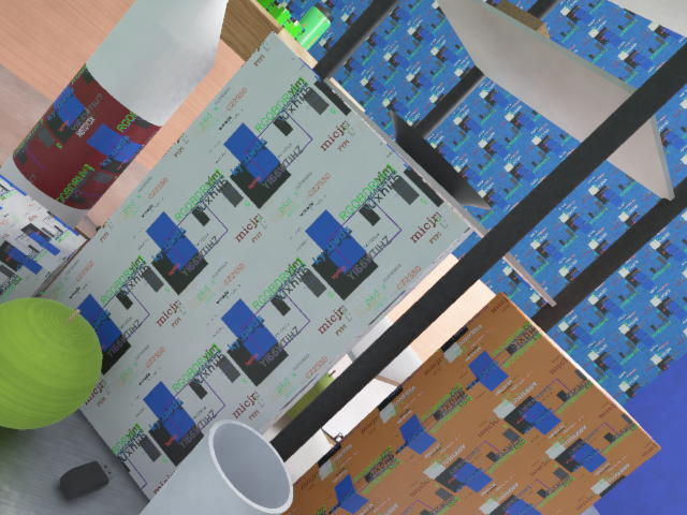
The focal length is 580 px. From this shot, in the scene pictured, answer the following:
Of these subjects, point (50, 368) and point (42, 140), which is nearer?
point (50, 368)

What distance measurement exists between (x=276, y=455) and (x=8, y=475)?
160mm

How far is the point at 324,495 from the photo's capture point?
0.450 m

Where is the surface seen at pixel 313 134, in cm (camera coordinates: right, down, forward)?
(-2.0, -8.2, 38.5)

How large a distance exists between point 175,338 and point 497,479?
0.886 feet

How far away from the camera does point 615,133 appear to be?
418mm

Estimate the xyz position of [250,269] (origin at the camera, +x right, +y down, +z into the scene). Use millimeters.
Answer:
(-63, 8, 396)

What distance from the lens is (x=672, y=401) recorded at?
5.386 feet

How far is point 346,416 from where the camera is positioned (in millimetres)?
798

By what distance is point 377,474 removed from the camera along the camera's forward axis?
42.6cm

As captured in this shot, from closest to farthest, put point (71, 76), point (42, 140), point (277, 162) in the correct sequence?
point (277, 162) < point (42, 140) < point (71, 76)

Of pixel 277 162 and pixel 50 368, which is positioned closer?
pixel 50 368

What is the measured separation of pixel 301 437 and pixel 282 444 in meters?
0.017

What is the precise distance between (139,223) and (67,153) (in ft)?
0.579

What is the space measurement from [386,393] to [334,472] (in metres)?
0.563

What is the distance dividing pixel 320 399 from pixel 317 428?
0.082 ft

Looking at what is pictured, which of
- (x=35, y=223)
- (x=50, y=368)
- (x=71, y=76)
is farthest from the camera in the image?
(x=71, y=76)

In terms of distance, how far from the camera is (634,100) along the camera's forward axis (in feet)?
1.366

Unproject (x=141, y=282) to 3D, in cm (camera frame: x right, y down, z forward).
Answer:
(-14.6, 1.8, 41.8)

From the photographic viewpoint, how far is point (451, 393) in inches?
16.46

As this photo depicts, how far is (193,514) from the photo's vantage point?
31.9cm

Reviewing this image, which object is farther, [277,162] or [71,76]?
[71,76]

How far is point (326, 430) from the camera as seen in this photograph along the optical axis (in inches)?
28.32
